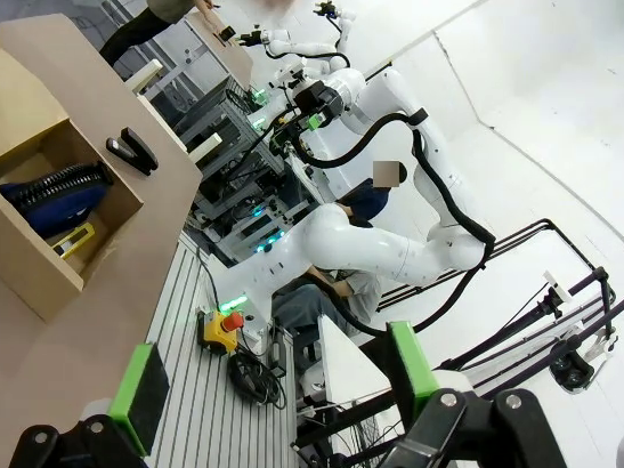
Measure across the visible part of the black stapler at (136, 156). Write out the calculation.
Physical size ≈ 9.8 cm
Edge pixels: (118, 138), (151, 171)
Apparent size = √((151 - 118)² + (171 - 138)²) = 47 px
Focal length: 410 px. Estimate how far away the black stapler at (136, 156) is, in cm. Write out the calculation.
Depth = focal length · physical size / apparent size = 410 · 9.8 / 47 = 85.5 cm
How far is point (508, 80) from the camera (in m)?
3.972
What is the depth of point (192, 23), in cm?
214.0
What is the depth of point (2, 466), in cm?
29.4
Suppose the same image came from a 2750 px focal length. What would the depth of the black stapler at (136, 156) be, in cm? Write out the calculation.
Depth = focal length · physical size / apparent size = 2750 · 9.8 / 47 = 573.4 cm
